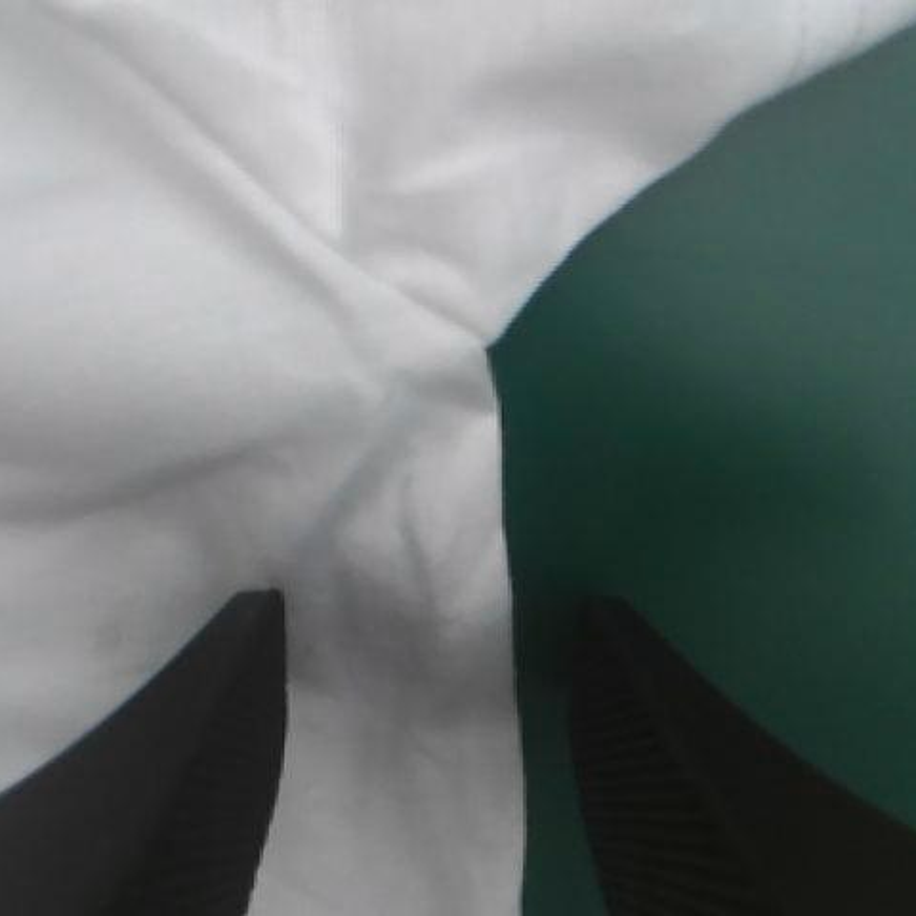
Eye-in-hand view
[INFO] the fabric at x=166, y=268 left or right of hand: left
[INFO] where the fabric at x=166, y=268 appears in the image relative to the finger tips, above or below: above
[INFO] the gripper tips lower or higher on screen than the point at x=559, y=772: higher
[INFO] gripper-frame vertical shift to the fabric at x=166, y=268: 2 in up
